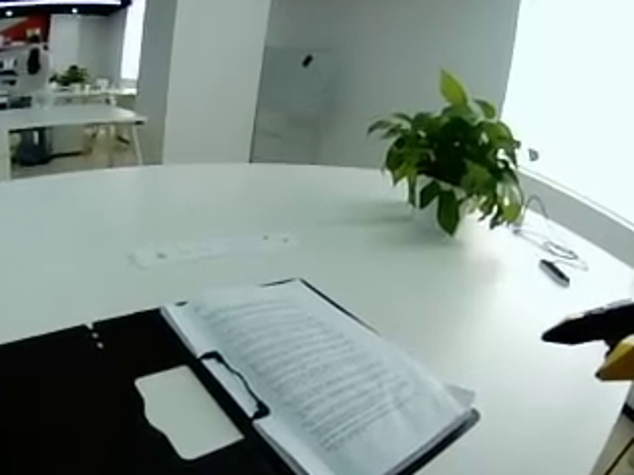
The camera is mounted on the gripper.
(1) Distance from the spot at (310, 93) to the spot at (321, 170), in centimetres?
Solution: Approximately 216.3cm
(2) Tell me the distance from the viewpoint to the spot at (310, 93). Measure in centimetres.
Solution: Approximately 338.1cm
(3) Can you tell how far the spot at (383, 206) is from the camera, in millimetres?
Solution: Approximately 1156mm
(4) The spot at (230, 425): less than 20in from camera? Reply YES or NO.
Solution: YES
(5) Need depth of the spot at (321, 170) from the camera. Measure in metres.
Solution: Approximately 1.444m
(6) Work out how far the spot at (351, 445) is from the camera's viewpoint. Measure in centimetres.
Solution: Approximately 31.9cm
